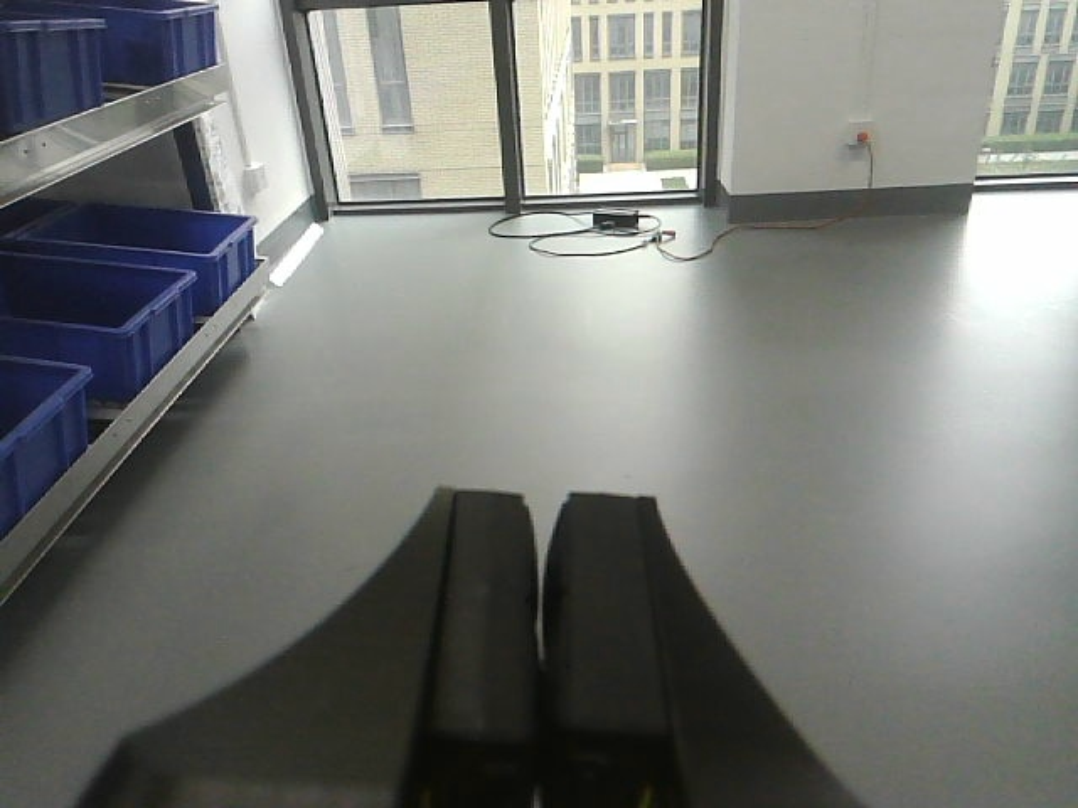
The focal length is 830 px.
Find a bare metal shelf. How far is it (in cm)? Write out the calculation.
Pixel: (101, 142)
Edges: (101, 105), (121, 154)
Size in pixels = sqrt((121 - 101)^2 + (154 - 105)^2) = 53 px
Physical size: about 10.2 cm
Depth = focal length * physical size / size in pixels = 830 * 10.2 / 53 = 159.7 cm
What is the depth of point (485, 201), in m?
3.387
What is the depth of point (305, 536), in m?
1.544
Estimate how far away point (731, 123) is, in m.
2.914
